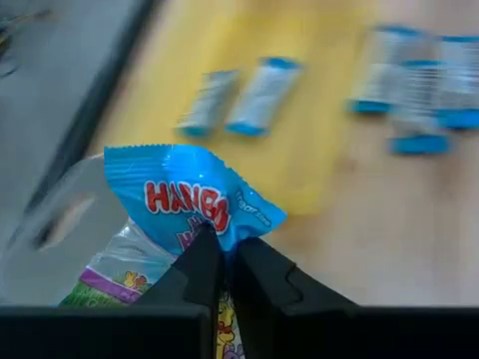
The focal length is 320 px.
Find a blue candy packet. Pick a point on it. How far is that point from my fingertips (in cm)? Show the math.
Where the fingertips would meet: pixel (224, 239), depth ≈ 11.0 cm
Blue candy packet: pixel (177, 188), depth ≈ 10.8 cm
Forward = object depth − fingertip depth = 10.8 − 11.0 = -0.2 cm
Right of the fingertips ≈ -1.6 cm
Down from the fingertips ≈ -1.7 cm
Distance = √(forward² + right² + down²) = √((-0.2)² + (-1.6)² + (-1.7)²) = 2.3 cm
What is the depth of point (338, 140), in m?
0.28
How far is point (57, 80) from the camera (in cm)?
205.9
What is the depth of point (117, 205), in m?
0.30
